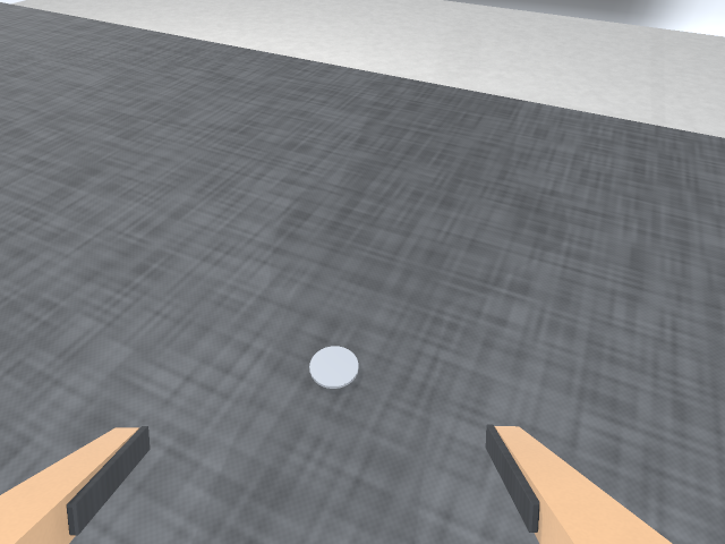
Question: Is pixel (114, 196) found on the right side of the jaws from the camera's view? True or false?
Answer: false

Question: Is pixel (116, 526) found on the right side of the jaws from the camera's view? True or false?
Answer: false

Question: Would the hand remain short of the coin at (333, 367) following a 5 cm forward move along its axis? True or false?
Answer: true

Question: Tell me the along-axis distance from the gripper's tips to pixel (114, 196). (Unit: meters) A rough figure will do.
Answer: 0.20 m

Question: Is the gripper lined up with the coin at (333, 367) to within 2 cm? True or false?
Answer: true

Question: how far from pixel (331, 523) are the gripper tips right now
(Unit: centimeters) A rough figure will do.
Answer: 6 cm

